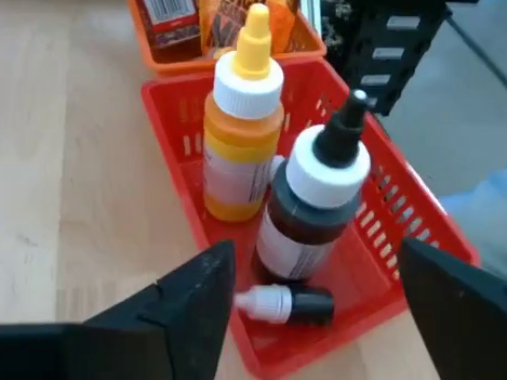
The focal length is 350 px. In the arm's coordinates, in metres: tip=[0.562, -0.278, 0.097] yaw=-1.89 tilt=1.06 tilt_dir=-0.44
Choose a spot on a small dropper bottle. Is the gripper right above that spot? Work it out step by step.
Small dropper bottle: pixel (285, 304)
Going straight down, the gripper lands at: (277, 320)
Gap right in the image ≈ 0.003 m
Gap up in the image ≈ 0.006 m
Image right, in the arm's axes = (cos(yaw), sin(yaw)) = (cos(-1.89), sin(-1.89)) = (-0.314, -0.949)
Image up, in the arm's axes = (-sin(yaw), cos(yaw)) = (0.949, -0.314)
Move = gap right × image right + gap up × image up = 0.003 × (-0.314, -0.949) + 0.006 × (0.949, -0.314) = (0.005, -0.005) m
Target = tip + move = (0.562, -0.278) + (0.005, -0.005) = (0.567, -0.283) m
Distance to move = √(0.005² + (-0.005)²) = 0.007 m
Lined up (within 0.02 m)? 0.007 < 0.02, so yes
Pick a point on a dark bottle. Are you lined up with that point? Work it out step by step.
Dark bottle: pixel (312, 201)
Going straight down, the gripper lands at: (277, 320)
Gap right in the image ≈ 0.000 m
Gap up in the image ≈ 0.019 m
Image right, in the arm's axes = (cos(yaw), sin(yaw)) = (cos(-1.89), sin(-1.89)) = (-0.314, -0.949)
Image up, in the arm's axes = (-sin(yaw), cos(yaw)) = (0.949, -0.314)
Move = gap right × image right + gap up × image up = 0.000 × (-0.314, -0.949) + 0.019 × (0.949, -0.314) = (0.018, -0.006) m
Target = tip + move = (0.562, -0.278) + (0.018, -0.006) = (0.580, -0.284) m
Distance to move = √(0.018² + (-0.006)²) = 0.019 m
Lined up (within 0.02 m)? 0.019 < 0.02, so yes
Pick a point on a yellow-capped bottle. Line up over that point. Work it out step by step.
Yellow-capped bottle: pixel (240, 126)
Going straight down, the gripper lands at: (277, 320)
Gap right in the image ≈ -0.028 m
Gap up in the image ≈ 0.055 m
Image right, in the arm's axes = (cos(yaw), sin(yaw)) = (cos(-1.89), sin(-1.89)) = (-0.314, -0.949)
Image up, in the arm's axes = (-sin(yaw), cos(yaw)) = (0.949, -0.314)
Move = gap right × image right + gap up × image up = -0.028 × (-0.314, -0.949) + 0.055 × (0.949, -0.314) = (0.061, 0.009) m
Target = tip + move = (0.562, -0.278) + (0.061, 0.009) = (0.623, -0.269) m
Distance to move = √(0.061² + 0.009²) = 0.062 m
Lined up to begin with (within 0.02 m)? 0.062 ≥ 0.02, so no
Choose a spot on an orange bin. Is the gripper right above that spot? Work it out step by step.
Orange bin: pixel (217, 28)
Going straight down, the gripper lands at: (277, 320)
Gap right in the image ≈ -0.049 m
Gap up in the image ≈ 0.170 m
Image right, in the arm's axes = (cos(yaw), sin(yaw)) = (cos(-1.89), sin(-1.89)) = (-0.314, -0.949)
Image up, in the arm's axes = (-sin(yaw), cos(yaw)) = (0.949, -0.314)
Move = gap right × image right + gap up × image up = -0.049 × (-0.314, -0.949) + 0.170 × (0.949, -0.314) = (0.177, -0.007) m
Target = tip + move = (0.562, -0.278) + (0.177, -0.007) = (0.739, -0.285) m
Distance to move = √(0.177² + (-0.007)²) = 0.177 m
Lined up (within 0.02 m)? 0.177 ≥ 0.02, so no
